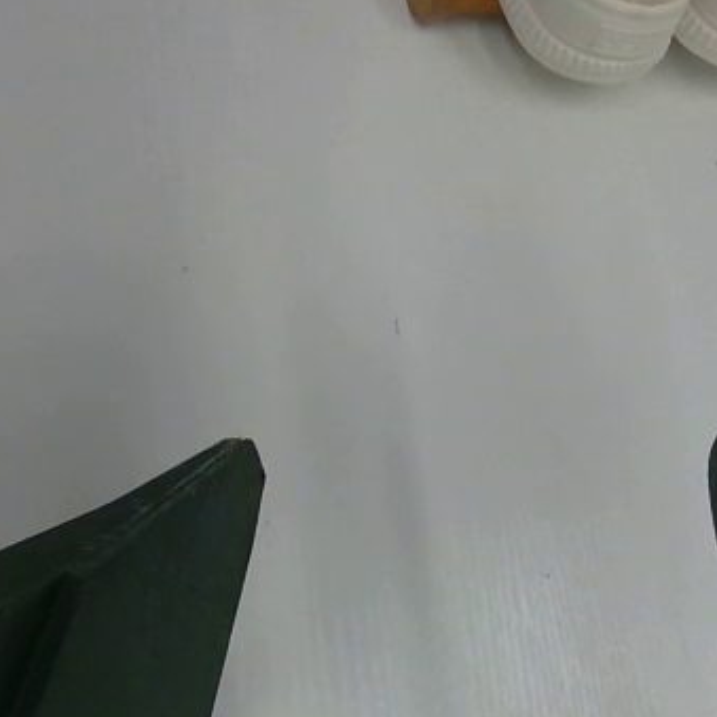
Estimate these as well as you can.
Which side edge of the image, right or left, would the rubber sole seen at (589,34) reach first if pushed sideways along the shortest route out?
right
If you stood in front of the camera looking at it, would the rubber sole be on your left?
yes
